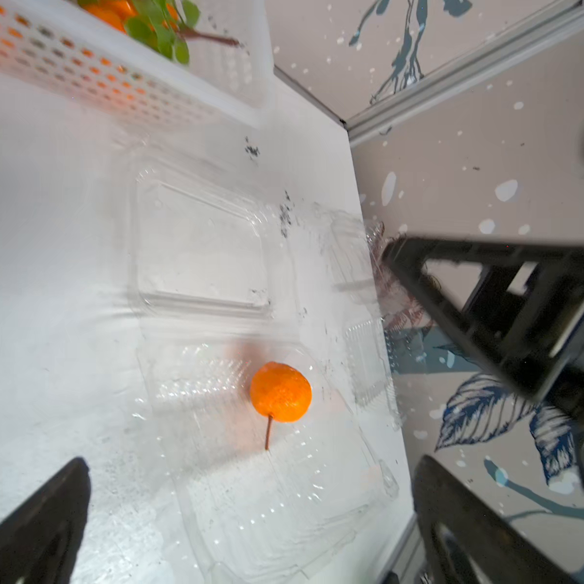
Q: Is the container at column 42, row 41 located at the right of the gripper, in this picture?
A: No
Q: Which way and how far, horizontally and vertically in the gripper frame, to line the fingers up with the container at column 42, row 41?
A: Move 0.112 metres to the left and 0.118 metres up.
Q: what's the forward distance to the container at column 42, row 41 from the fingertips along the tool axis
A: 0.152 metres from the fingertips.
